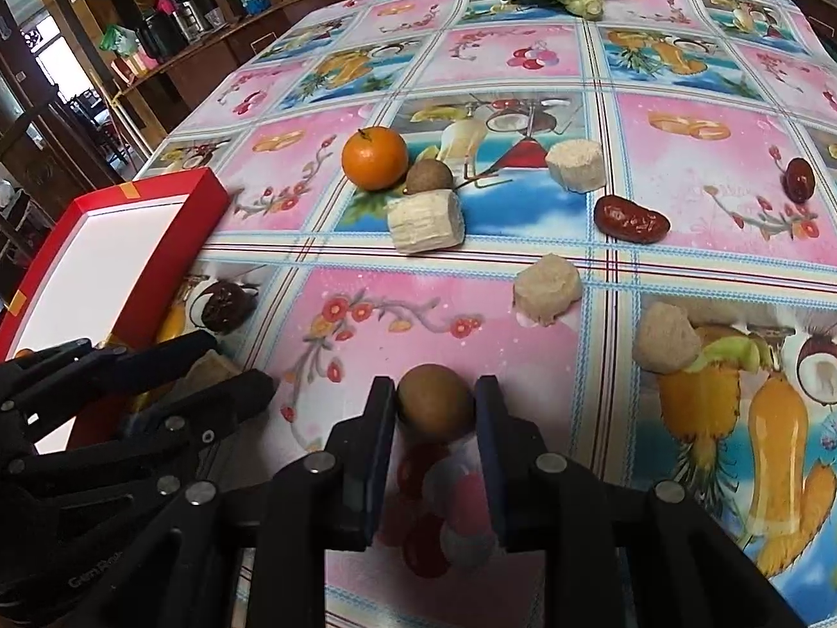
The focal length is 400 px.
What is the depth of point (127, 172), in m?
2.583
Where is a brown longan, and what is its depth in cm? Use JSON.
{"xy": [434, 403], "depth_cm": 11.1}
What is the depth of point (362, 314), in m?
0.160
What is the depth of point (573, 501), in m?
0.063
